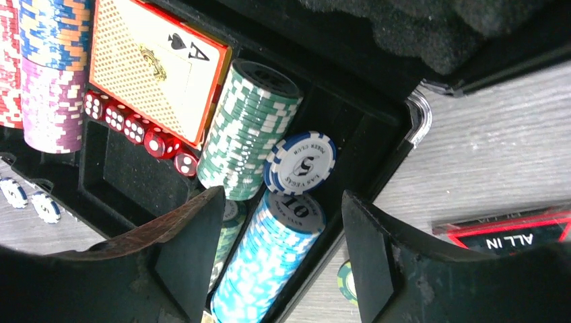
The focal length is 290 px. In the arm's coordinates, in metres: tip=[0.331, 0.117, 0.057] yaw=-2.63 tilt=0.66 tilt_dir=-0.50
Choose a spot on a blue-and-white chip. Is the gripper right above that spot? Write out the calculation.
Blue-and-white chip: pixel (299, 163)
Spot straight below the gripper: (290, 185)
Gap right in the picture ≈ 0.003 m
Gap up in the picture ≈ 0.012 m
Picture right, in the arm's axes = (cos(yaw), sin(yaw)) = (cos(-2.63), sin(-2.63)) = (-0.872, -0.490)
Picture up, in the arm's axes = (-sin(yaw), cos(yaw)) = (0.490, -0.872)
Move = gap right × picture right + gap up × picture up = 0.003 × (-0.872, -0.490) + 0.012 × (0.490, -0.872) = (0.003, -0.012) m
New position = tip + move = (0.331, 0.117) + (0.003, -0.012) = (0.334, 0.105) m
Distance to move = √(0.003² + (-0.012)²) = 0.012 m
Lined up (within 0.02 m)? 0.012 < 0.02, so yes
